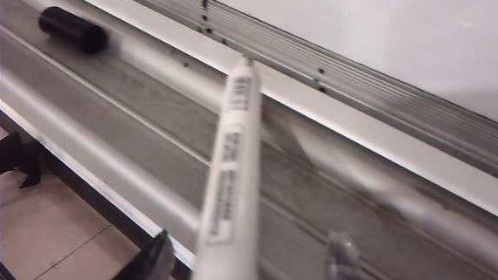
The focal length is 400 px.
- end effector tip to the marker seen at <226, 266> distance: 6 mm
